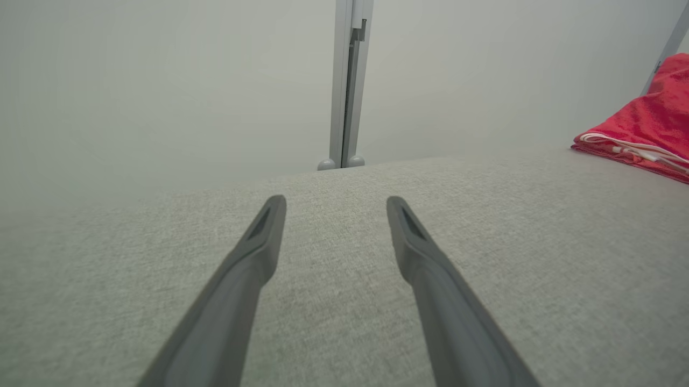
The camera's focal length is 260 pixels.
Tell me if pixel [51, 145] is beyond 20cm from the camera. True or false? True.
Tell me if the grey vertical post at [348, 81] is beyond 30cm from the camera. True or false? True.
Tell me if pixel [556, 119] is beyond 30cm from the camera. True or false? True.
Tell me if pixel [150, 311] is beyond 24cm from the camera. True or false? False.
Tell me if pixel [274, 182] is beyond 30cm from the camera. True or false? False.
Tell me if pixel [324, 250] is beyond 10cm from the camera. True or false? True.
